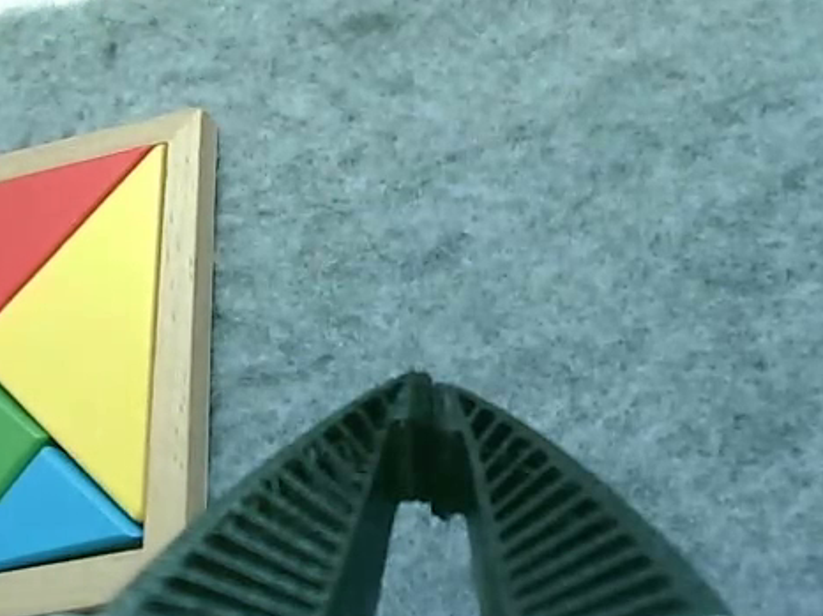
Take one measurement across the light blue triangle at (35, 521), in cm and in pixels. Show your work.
Physical size ≈ 2.0 cm
Edge pixels: (25, 468), (43, 562)
Size in the image = √((43 - 25)² + (562 - 468)²) = 96 px
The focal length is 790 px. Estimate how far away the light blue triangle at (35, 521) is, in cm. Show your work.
Distance from the camera = focal length · physical size / size in the image = 790 · 2.0 / 96 = 16.5 cm
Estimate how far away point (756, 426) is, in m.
0.154
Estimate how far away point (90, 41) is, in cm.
24.3
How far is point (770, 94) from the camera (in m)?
0.184
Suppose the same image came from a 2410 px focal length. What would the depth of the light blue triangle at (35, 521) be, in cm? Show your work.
Distance from the camera = focal length · physical size / size in the image = 2410 · 2.0 / 96 = 50.2 cm
